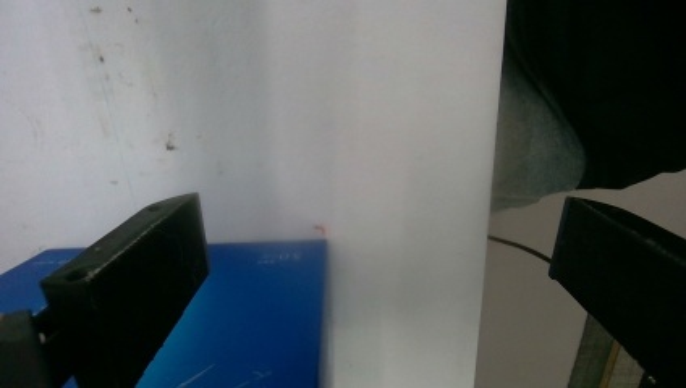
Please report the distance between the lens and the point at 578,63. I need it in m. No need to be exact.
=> The camera is 0.32 meters from the point at 578,63.
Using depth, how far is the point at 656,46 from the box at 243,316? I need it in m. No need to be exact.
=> Somewhere around 0.37 meters.
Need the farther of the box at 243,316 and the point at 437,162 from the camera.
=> The point at 437,162 is the more distant one.
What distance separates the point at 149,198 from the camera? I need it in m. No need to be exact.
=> Estimated at 0.29 meters.
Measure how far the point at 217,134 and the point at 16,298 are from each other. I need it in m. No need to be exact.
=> 0.17 meters
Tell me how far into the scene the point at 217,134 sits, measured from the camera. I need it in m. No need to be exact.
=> Estimated at 0.27 meters.
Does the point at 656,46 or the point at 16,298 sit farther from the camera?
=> The point at 656,46 is the more distant one.
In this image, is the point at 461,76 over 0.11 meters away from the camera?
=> Yes.
